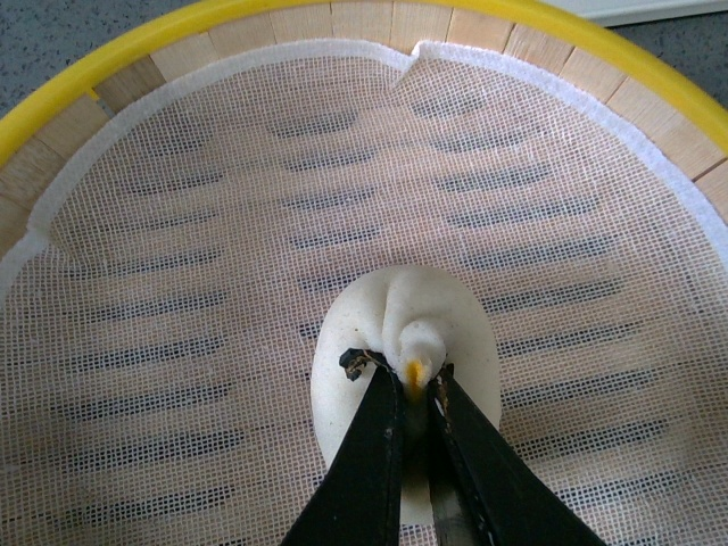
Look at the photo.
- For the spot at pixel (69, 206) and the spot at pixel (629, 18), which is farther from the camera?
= spot at pixel (629, 18)
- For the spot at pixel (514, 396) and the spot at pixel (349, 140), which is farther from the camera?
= spot at pixel (349, 140)
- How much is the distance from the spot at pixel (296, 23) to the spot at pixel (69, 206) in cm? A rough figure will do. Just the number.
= 8
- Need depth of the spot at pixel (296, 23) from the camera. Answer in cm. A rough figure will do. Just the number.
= 13
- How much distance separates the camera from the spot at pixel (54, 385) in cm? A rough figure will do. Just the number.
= 12
